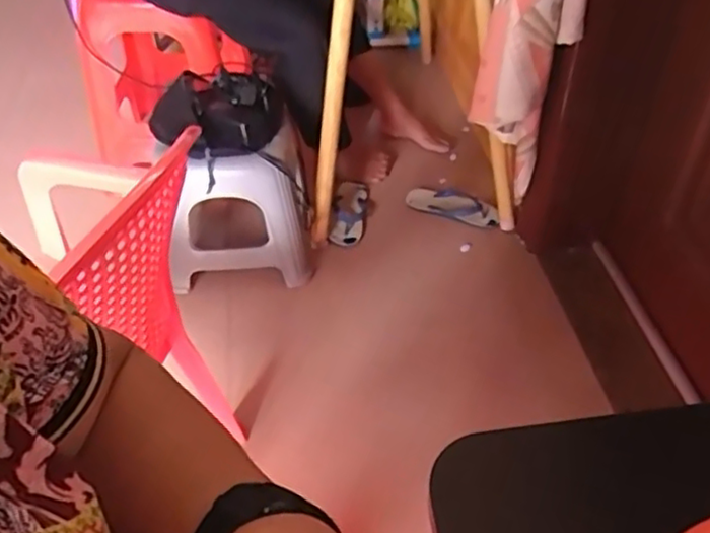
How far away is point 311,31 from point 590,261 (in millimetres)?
864

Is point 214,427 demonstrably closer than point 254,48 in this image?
Yes

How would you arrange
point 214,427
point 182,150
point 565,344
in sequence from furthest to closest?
point 565,344 → point 182,150 → point 214,427

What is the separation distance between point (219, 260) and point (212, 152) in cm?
23.4

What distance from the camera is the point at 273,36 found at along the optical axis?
1.464 m

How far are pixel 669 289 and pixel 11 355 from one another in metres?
1.399

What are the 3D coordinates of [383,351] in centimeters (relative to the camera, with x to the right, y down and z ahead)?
(7.0, 19.6, 152.2)

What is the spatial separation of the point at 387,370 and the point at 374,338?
0.080 metres

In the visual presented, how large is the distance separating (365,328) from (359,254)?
7.20 inches

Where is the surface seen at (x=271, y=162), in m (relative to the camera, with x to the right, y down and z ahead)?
(-0.158, -0.200, 1.315)

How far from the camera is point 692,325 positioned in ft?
4.418

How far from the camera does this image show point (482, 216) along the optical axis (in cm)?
164.8

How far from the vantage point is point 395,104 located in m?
1.882

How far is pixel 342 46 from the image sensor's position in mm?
1367

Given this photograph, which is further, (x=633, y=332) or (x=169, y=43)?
(x=169, y=43)

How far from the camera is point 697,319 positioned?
132.5 cm

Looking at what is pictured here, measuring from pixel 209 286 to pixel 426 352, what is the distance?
52.3cm

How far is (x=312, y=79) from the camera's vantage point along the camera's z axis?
1.436 m

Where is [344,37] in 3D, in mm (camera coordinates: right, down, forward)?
(-17, -461, 1352)

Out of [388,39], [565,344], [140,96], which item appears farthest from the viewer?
[388,39]

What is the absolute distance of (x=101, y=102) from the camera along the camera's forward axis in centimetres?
154.8

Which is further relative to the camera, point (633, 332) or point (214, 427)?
point (633, 332)

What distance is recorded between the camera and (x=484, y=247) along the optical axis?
1595mm
